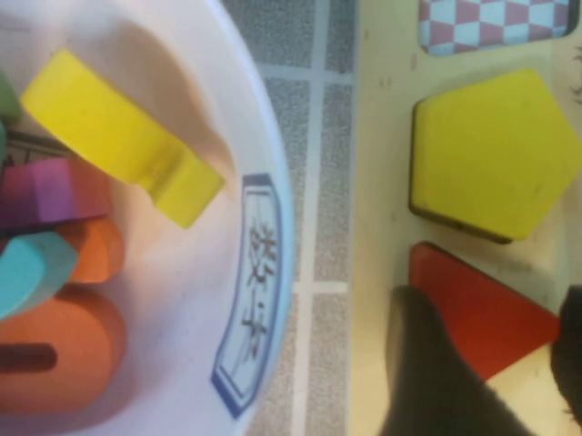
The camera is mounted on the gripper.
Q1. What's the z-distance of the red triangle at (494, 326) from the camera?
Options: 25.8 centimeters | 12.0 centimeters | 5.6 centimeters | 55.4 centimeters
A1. 12.0 centimeters

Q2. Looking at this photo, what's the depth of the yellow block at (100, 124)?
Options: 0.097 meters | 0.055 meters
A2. 0.097 meters

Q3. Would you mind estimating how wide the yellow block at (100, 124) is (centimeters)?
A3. 1.3 centimeters.

